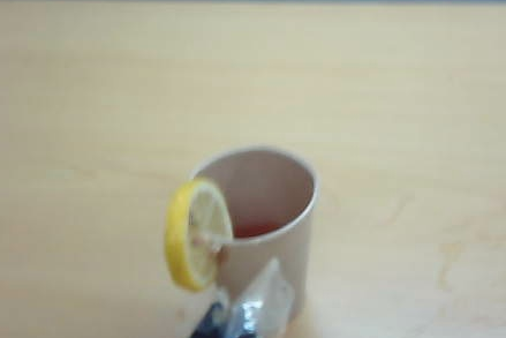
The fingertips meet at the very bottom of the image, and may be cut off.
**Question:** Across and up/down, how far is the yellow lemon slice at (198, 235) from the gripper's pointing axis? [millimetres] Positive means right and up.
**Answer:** (-29, -92)

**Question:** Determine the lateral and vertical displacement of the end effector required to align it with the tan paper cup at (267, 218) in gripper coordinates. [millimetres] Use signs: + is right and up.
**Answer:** (1, -140)

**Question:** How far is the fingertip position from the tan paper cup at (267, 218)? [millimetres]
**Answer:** 241

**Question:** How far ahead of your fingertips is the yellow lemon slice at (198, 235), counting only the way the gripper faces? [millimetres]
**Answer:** 126

